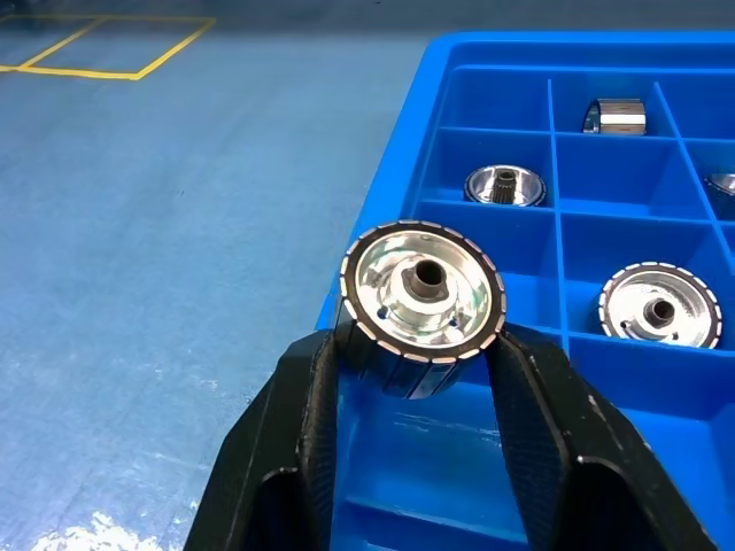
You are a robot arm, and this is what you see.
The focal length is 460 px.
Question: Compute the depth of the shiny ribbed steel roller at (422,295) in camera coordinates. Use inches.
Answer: 3.8 inches

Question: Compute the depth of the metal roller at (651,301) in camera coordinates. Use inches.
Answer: 6.2 inches

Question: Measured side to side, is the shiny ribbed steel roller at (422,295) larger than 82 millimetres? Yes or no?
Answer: no

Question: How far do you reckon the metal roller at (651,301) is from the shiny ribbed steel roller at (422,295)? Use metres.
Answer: 0.105 metres

